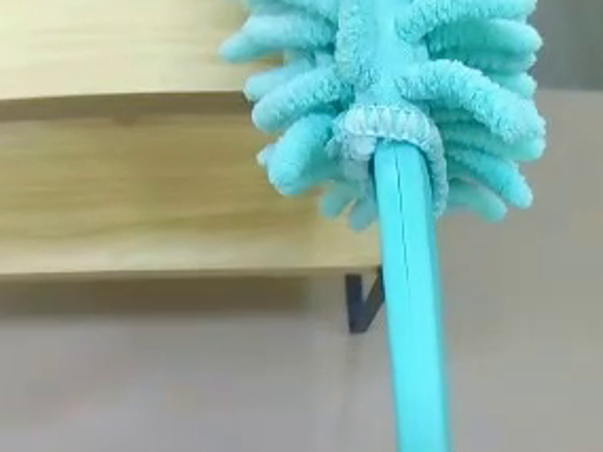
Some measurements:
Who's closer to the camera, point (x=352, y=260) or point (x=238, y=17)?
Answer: Point (x=238, y=17).
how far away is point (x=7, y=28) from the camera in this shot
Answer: About 0.220 metres.
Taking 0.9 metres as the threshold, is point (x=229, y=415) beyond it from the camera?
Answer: No.
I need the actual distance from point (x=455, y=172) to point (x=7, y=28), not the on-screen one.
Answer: About 0.148 metres.
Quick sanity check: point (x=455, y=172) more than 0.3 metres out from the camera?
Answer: No.
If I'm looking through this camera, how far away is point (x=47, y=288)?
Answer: About 0.544 metres.
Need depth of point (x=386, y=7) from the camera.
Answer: About 0.143 metres.
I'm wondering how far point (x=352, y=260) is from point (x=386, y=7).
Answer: About 0.254 metres.
